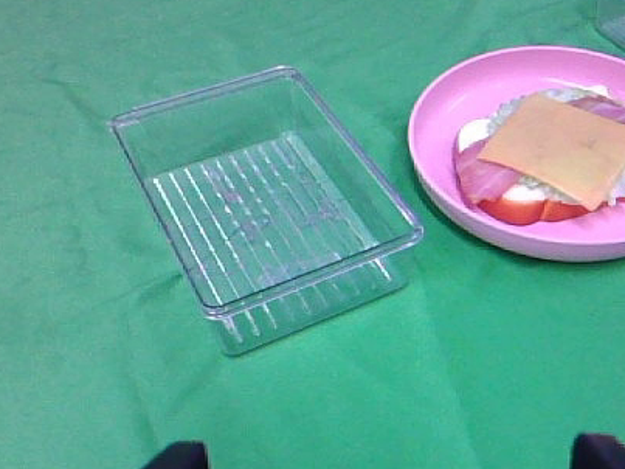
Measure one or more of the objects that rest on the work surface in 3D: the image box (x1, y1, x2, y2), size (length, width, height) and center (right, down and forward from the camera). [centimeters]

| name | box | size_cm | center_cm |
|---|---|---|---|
| clear plastic tray | [110, 67, 422, 354] | [19.1, 13.1, 4.9] | [-2.9, -2.2, 49.8] |

